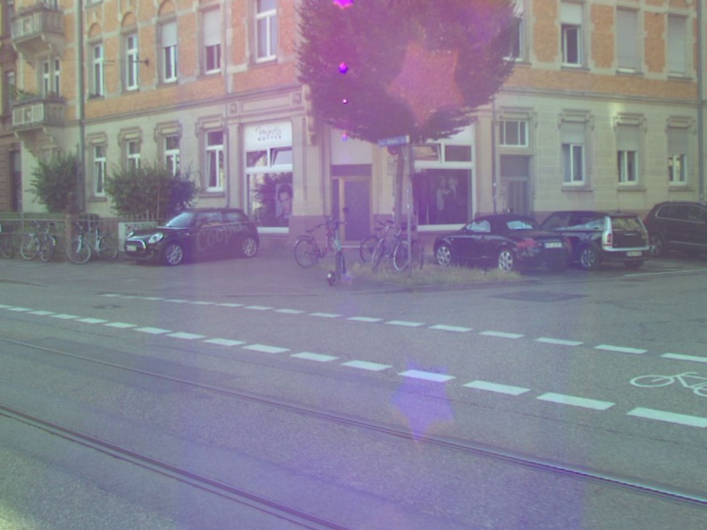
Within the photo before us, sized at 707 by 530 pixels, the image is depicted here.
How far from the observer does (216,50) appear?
25755 mm

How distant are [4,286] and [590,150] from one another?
19.0m

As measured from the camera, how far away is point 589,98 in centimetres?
2601

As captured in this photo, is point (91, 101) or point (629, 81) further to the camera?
point (91, 101)

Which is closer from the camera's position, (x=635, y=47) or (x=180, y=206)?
(x=180, y=206)

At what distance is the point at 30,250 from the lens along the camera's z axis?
71.9 feet

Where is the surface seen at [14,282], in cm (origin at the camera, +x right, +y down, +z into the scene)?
(-765, 39, 1715)

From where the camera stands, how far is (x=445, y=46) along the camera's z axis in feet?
51.6

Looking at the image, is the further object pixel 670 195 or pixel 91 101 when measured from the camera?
pixel 91 101

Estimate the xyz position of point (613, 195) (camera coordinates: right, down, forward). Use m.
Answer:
(9.10, -2.40, 26.77)

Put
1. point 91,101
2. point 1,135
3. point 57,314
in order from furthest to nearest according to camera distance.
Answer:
point 1,135, point 91,101, point 57,314

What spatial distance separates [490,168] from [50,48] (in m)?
19.5

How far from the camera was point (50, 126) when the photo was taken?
31436mm

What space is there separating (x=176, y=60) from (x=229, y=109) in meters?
3.48

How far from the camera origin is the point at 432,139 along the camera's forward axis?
671 inches

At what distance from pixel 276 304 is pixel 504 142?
52.5 feet

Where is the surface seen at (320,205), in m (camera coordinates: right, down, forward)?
(-0.99, -1.74, 22.89)

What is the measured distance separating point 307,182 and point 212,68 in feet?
20.7

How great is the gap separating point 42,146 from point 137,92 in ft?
24.9

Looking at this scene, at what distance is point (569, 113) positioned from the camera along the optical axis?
84.4 ft

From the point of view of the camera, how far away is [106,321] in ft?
34.9

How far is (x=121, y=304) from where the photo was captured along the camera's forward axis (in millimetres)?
12797

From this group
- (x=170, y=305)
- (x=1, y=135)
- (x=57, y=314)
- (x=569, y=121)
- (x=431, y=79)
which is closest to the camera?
(x=57, y=314)
